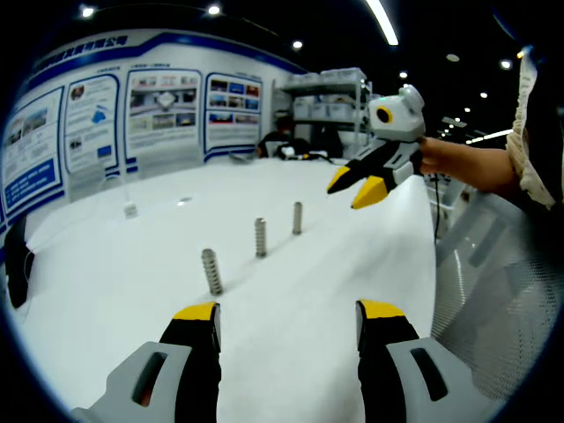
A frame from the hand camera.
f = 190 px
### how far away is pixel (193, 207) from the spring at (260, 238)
0.27 m or so.

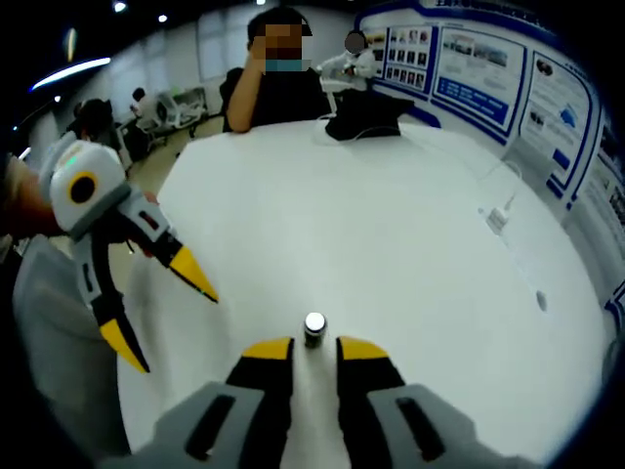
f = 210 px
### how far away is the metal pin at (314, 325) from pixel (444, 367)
0.14 m or so.

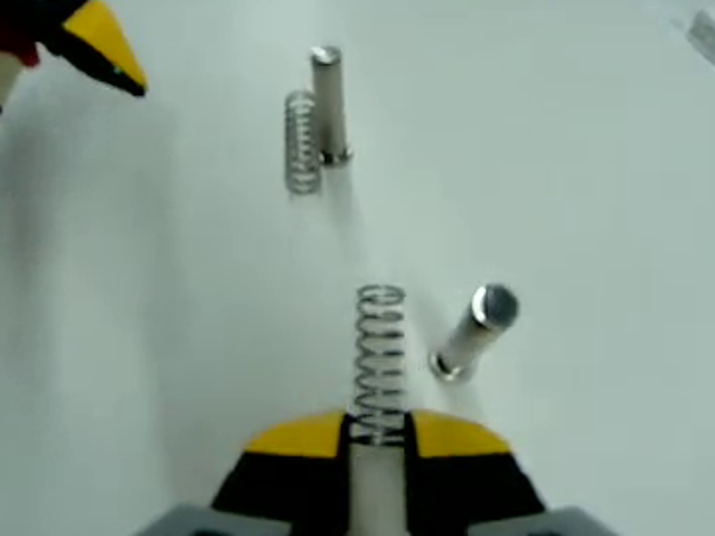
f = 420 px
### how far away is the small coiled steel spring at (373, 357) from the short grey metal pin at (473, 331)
0.05 m or so.

